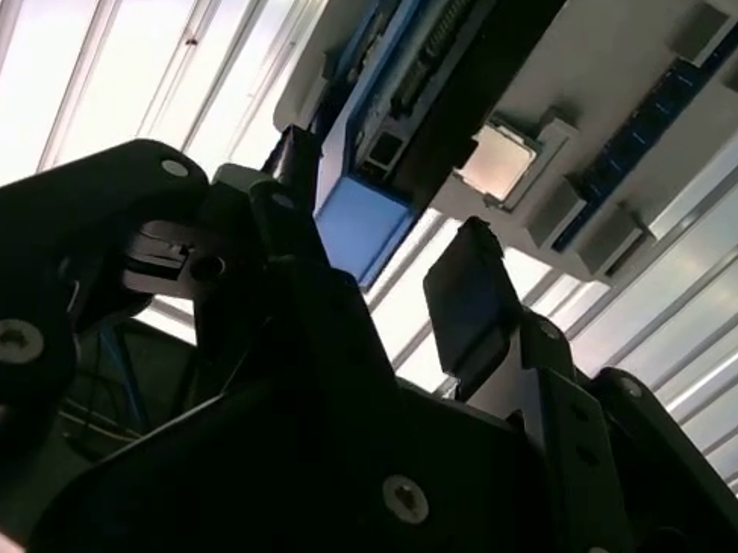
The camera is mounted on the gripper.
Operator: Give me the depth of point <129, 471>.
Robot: It's about 6.4cm away.
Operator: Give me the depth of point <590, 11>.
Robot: It's about 26.7cm away.
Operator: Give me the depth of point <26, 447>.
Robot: It's about 6.6cm away.
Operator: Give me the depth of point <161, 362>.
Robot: It's about 142.3cm away.
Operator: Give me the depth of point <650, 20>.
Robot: It's about 26.9cm away.
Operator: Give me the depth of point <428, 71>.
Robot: It's about 13.7cm away.
